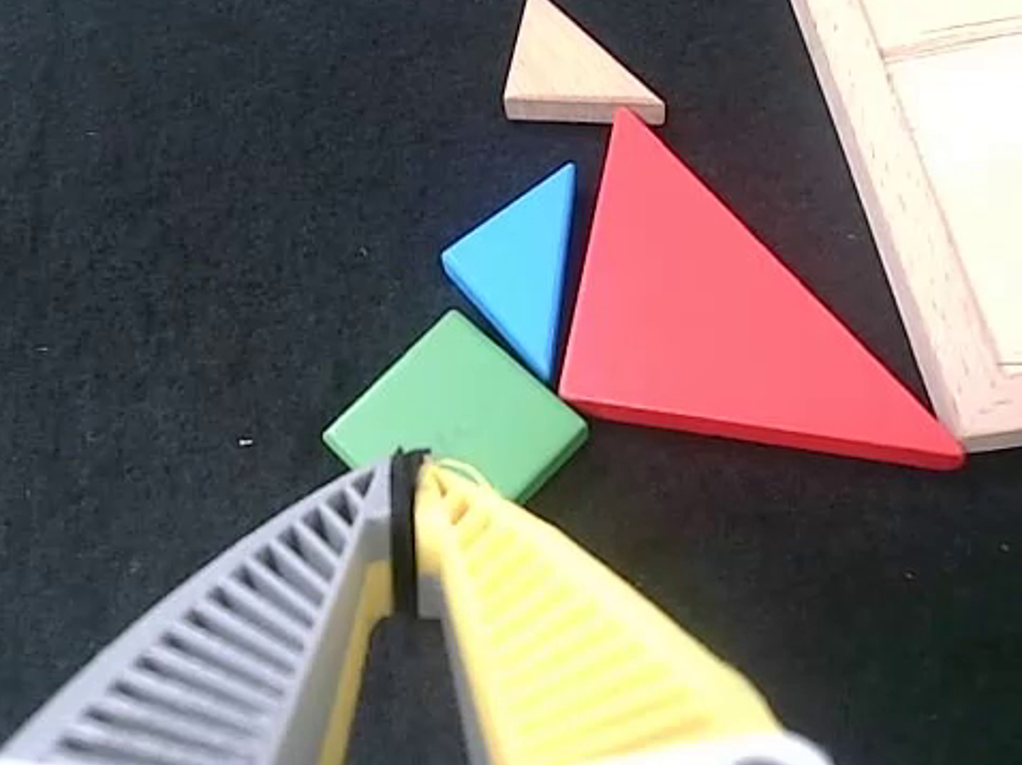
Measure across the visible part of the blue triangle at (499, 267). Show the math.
True span ~ 2.4 cm
Edges: (440, 263), (566, 272)
Span in pixels = sqrt((566 - 440)**2 + (272 - 263)**2) = 126 px
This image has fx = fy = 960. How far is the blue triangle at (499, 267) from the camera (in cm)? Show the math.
Depth = focal length * true span / span in pixels = 960 * 2.4 / 126 = 18.3 cm
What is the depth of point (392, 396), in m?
0.17
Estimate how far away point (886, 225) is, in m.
0.17
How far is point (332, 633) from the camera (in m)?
0.10
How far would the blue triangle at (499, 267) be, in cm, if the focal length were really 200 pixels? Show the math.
Depth = focal length * true span / span in pixels = 200 * 2.4 / 126 = 3.8 cm
